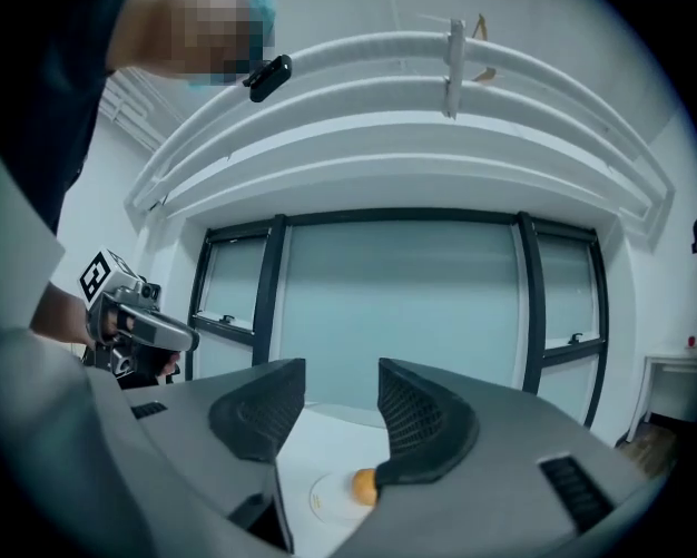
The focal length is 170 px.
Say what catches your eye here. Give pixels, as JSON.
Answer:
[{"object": "food", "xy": [363, 487]}]

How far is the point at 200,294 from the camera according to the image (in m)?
1.30

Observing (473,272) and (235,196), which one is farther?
(235,196)

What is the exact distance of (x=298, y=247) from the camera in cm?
121.1

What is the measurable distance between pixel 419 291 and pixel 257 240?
1286mm

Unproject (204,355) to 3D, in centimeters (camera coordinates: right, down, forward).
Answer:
(-133.2, 71.9, 118.5)

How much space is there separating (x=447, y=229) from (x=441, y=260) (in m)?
0.21

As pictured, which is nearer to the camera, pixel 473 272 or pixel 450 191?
pixel 450 191

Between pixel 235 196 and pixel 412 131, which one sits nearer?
pixel 412 131

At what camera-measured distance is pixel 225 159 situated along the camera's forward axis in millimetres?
818

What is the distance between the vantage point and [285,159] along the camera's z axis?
0.91 metres

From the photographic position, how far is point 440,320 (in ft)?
2.94

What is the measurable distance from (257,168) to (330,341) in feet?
4.18

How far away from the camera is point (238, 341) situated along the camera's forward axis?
42.22 inches

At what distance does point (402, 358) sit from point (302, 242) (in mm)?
1036

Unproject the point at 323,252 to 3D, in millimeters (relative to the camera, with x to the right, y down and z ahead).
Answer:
(-175, -187, 1155)

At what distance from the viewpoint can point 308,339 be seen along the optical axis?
1.05 m

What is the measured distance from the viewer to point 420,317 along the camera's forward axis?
0.93 metres
